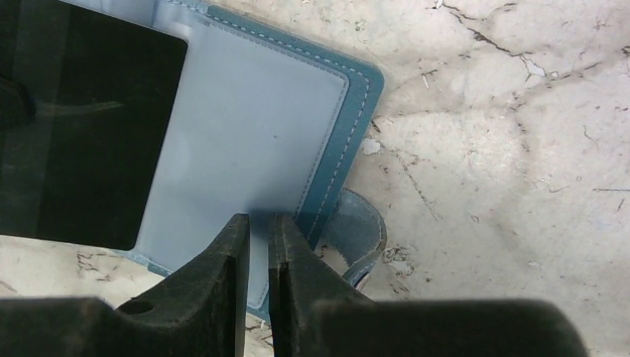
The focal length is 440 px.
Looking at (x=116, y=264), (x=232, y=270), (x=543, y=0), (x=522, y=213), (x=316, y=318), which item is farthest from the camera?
(x=116, y=264)

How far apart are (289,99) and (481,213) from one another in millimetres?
71

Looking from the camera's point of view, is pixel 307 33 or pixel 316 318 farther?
pixel 307 33

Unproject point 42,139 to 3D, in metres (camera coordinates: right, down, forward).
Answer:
(-0.088, -0.013, 0.134)

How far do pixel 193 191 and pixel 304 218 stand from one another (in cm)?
4.0

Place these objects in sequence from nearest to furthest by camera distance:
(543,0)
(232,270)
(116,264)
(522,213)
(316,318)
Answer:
1. (316,318)
2. (232,270)
3. (543,0)
4. (522,213)
5. (116,264)

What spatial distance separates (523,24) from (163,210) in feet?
0.421

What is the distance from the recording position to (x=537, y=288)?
5.95 inches

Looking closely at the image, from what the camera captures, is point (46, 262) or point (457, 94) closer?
point (457, 94)

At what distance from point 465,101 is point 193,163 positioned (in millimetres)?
89

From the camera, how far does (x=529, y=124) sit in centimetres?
13.2

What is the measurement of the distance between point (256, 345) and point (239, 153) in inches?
3.40

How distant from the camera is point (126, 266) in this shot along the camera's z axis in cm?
17.7

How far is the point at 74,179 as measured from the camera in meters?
0.143

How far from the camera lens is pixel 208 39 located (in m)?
0.132

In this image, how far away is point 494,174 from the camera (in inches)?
5.46

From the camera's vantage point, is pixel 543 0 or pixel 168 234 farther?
pixel 168 234

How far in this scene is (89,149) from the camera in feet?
0.458

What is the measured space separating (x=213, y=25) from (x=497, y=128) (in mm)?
91

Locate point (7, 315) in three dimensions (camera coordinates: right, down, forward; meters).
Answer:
(-0.023, 0.010, 0.031)

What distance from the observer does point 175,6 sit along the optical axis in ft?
0.426

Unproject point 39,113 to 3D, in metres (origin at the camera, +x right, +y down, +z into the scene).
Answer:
(-0.087, -0.020, 0.131)

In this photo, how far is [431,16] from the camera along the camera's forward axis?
0.124 m
